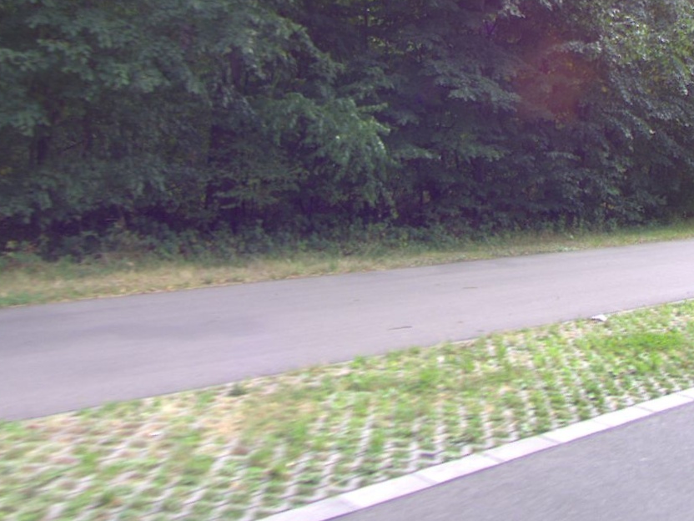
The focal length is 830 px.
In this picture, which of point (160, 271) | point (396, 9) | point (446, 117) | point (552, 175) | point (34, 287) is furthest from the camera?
point (396, 9)

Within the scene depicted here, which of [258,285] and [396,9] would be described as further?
[396,9]

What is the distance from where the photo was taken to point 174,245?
11847 millimetres

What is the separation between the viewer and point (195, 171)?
47.5ft

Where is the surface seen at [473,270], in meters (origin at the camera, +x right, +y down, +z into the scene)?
(1.69, 0.11, 11.18)

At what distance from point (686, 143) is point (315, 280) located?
42.3 feet

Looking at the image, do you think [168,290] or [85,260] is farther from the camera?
[85,260]

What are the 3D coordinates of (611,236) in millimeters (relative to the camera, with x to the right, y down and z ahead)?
(4969, -443, 15662)

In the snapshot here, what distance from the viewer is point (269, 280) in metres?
9.94

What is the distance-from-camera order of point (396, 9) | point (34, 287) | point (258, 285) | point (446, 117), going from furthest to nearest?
1. point (396, 9)
2. point (446, 117)
3. point (258, 285)
4. point (34, 287)

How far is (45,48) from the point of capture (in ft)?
35.9

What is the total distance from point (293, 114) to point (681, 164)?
9754 mm

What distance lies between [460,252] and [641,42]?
5426mm

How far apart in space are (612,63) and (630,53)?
525 millimetres

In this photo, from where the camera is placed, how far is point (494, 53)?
1589cm

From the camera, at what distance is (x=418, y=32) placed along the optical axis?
15119 millimetres

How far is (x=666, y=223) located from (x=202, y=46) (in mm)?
11659

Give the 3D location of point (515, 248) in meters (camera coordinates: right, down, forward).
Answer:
(2.75, -0.20, 13.58)

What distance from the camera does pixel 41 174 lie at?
35.8ft

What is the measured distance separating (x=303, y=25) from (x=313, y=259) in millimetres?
4359

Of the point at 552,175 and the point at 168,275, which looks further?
the point at 552,175

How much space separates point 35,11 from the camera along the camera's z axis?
10166 millimetres

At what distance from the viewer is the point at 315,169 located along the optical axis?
15.3 m
